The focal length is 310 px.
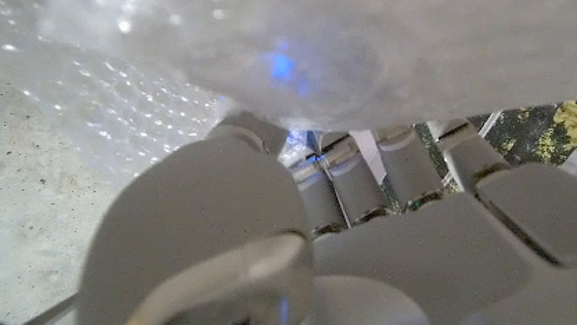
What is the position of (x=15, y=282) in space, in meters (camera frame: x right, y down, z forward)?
(-0.686, 0.278, 0.943)

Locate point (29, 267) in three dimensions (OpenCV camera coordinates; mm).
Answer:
(-654, 243, 938)

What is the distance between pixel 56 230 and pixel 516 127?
1.08 m

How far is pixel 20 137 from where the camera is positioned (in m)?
0.73

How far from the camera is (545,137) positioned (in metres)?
0.41

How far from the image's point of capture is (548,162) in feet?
1.34

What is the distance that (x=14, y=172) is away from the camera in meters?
0.77

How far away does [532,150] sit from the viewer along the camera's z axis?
0.42 meters

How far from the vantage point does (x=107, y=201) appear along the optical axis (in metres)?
0.94

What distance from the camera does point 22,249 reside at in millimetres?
892

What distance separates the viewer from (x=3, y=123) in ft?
2.29

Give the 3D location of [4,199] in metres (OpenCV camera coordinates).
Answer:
(-0.607, 0.069, 0.791)

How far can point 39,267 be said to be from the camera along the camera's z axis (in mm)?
954
